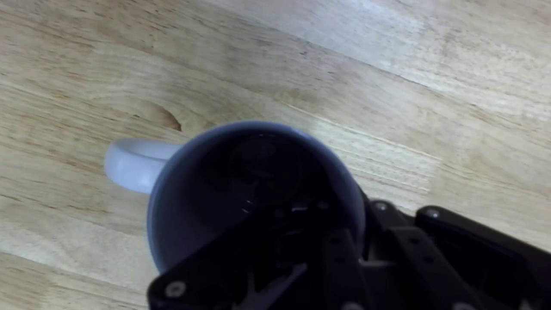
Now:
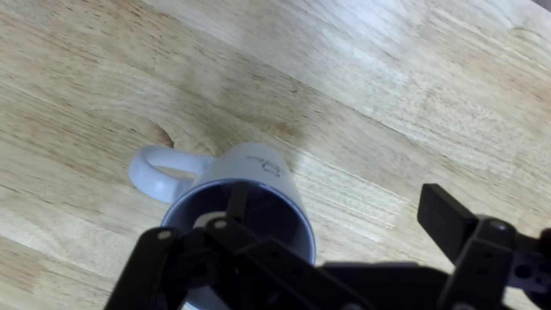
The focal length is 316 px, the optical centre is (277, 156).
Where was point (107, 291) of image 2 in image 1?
[122, 301]
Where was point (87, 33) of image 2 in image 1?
[79, 17]
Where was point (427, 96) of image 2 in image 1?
[446, 41]
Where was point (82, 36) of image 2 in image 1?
[74, 20]
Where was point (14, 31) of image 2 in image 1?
[3, 24]
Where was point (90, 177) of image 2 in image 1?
[95, 173]
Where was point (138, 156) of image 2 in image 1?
moved
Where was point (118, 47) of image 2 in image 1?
[113, 28]
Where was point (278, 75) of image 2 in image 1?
[284, 37]
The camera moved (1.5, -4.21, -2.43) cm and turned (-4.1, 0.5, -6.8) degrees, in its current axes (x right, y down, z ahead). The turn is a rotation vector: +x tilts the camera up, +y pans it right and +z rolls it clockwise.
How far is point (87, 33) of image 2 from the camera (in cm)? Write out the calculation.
Same point in image 1: (79, 17)
Lens distortion: small
With the camera's turn undone = (79, 17) rotated by (4.1, -0.5, 6.8) degrees = (88, -36)
Parallax in y = -36 - 33 = -69 px
Pixels from centre = -36 - 156 = -192 px
Depth = (focal length * move down - pixels from centre * move ahead) / parallax = (316 * (-4.21) - (-192) * (-2.43)) / (-69) = (-1330.36 - 466.56) / (-69) = -1796.92 / (-69) = 26.0 cm
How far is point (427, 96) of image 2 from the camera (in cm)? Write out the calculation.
Same point in image 1: (446, 41)
Lens distortion: small
With the camera's turn undone = (446, 41) rotated by (4.1, -0.5, 6.8) degrees = (461, 37)
Parallax in y = 37 - 96 = -59 px
Pixels from centre = 37 - 156 = -119 px
Depth = (focal length * move down - pixels from centre * move ahead) / parallax = (316 * (-4.21) - (-119) * (-2.43)) / (-59) = (-1330.36 - 289.17) / (-59) = -1619.53 / (-59) = 27.4 cm
